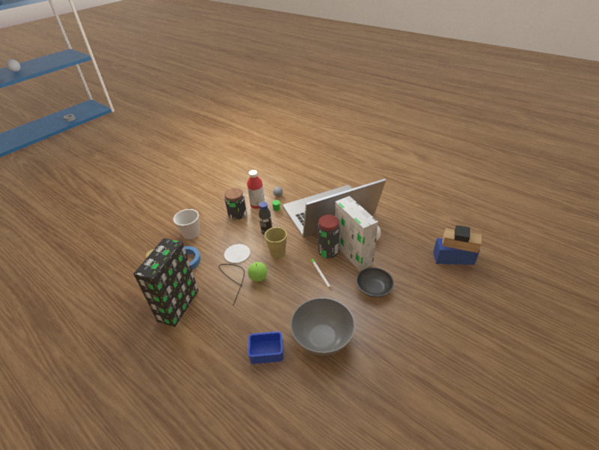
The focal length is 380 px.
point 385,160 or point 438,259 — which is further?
point 385,160

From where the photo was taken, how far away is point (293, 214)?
1.505m

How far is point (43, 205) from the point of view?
1.641 metres

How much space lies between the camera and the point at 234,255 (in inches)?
53.69

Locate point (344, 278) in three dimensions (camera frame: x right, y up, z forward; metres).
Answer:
(0.149, -0.177, 1.267)

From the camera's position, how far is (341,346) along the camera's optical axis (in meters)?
1.056

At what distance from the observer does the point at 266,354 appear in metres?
1.032

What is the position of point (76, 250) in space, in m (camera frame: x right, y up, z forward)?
(-0.827, -0.093, 1.425)

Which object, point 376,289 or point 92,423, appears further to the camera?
point 376,289

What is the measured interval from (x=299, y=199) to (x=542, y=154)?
115.5cm

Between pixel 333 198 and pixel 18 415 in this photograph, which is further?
pixel 333 198

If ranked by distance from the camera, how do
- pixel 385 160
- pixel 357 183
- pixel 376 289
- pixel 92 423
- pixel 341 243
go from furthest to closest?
pixel 385 160
pixel 357 183
pixel 341 243
pixel 376 289
pixel 92 423

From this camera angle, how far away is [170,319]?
3.714 ft

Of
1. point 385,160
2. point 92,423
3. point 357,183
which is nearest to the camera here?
point 92,423

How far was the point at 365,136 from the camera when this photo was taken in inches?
77.52

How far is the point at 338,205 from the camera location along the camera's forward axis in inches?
49.48

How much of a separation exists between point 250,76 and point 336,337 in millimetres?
2104

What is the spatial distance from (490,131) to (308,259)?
1265 millimetres

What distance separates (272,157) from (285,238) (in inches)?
26.39

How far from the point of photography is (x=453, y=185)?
63.85 inches

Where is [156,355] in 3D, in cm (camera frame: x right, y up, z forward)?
(-40.4, -36.8, 108.7)

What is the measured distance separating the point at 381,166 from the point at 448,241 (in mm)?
609

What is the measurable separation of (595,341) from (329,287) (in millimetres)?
750
